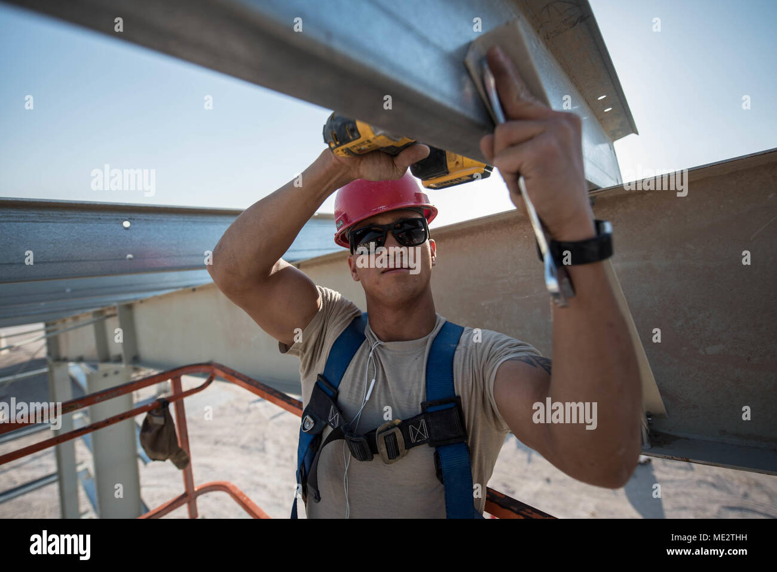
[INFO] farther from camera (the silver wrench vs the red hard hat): The red hard hat
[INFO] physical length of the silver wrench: 0.246 m
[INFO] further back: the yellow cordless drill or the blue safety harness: The blue safety harness
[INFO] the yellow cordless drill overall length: 0.211 m
